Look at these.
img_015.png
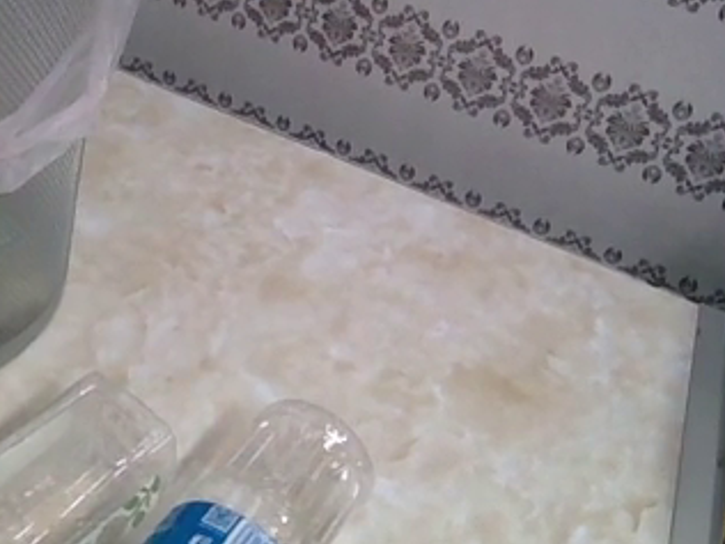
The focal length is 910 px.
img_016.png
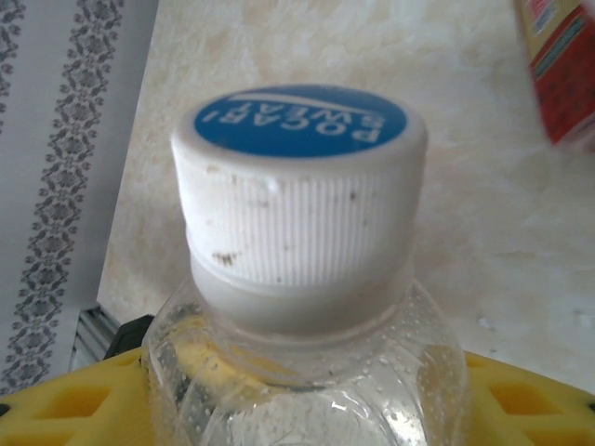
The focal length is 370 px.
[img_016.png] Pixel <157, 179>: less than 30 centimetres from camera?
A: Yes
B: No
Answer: B: No
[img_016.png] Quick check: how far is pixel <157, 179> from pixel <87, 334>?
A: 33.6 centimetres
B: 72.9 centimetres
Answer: A: 33.6 centimetres
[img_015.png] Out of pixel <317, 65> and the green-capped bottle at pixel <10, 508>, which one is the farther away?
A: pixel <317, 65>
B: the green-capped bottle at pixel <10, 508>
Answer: A: pixel <317, 65>
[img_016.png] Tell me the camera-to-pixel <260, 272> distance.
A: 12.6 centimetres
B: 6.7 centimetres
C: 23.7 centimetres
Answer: B: 6.7 centimetres
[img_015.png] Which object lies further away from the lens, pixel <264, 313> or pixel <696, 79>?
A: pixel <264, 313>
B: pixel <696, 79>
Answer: B: pixel <696, 79>
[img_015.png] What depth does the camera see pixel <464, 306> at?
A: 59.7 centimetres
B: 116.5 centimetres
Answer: A: 59.7 centimetres
